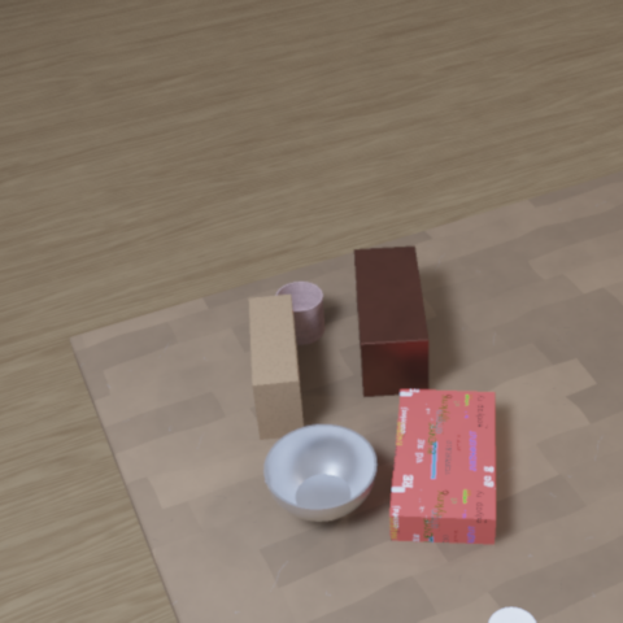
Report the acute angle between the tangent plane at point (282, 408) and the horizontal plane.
About 90 deg
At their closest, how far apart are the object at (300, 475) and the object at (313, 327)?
About 15 cm
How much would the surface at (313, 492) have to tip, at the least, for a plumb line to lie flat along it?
About 90 deg
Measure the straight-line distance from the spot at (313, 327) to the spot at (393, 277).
About 10 cm
